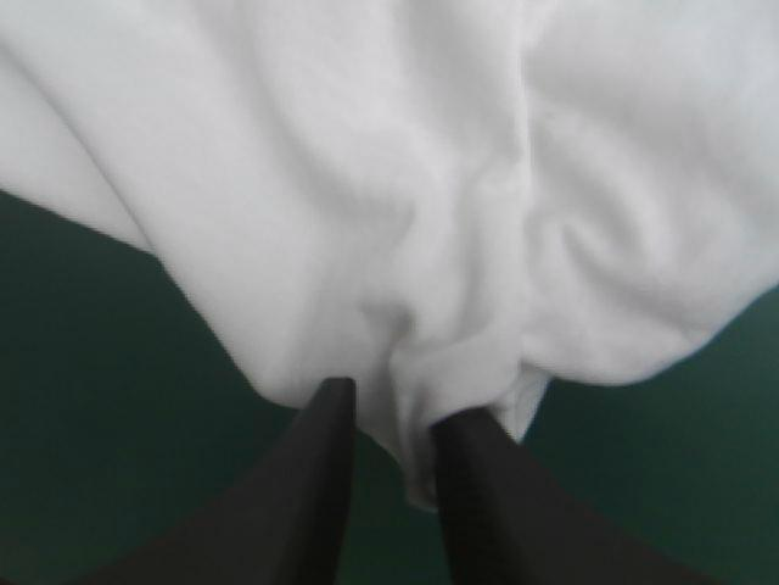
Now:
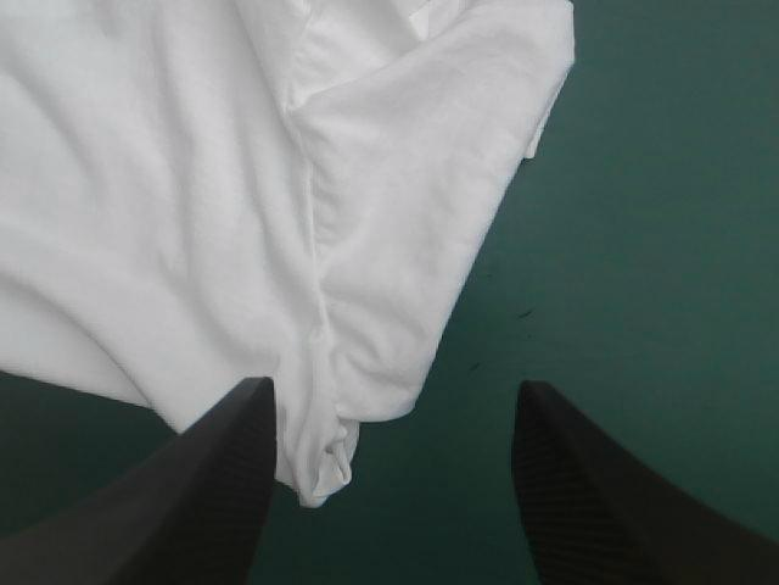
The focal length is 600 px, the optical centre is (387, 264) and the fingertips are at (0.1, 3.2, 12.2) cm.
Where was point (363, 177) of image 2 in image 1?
out of view
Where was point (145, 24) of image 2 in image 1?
out of view
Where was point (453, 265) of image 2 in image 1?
out of view
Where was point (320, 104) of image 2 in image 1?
out of view
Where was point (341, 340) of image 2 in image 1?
[556, 199]
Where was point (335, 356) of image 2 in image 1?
[537, 230]
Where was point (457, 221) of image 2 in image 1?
out of view
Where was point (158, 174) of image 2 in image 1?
out of view
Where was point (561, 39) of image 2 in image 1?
out of view
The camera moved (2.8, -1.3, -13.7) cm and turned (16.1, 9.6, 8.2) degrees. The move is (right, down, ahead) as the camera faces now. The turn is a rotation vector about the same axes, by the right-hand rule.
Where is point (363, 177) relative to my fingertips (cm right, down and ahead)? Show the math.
Same point in image 1: out of view, so can't triangulate
Depth by eye ≈ 25.2 cm
Right of the camera = (x - centre x) × depth / focal length = (363 - 387) × 25.2 / 600 = -1.0 cm
Down from the camera = (y - centre y) × depth / focal length = (177 - 264) × 25.2 / 600 = -3.7 cm
From the fingertips = (right, down, depth) - fingertips = (-1.0, -3.7, 25.2) - (0.1, 3.2, 12.2) = (-1.1, -6.9, 13.0) cm
Is that point where the fingertips would close? no
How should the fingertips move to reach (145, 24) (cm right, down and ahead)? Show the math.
Same point in image 1: out of view, so can't triangulate
Depth by eye ≈ 26.2 cm
Right of the camera ≈ -10.5 cm
Down from the camera ≈ -10.3 cm
From the fingertips = (right, down, depth) - fingertips = (-10.5, -10.3, 26.2) - (0.1, 3.2, 12.2) = (-10.6, -13.5, 14.0) cm
Is that point where the fingertips would close? no
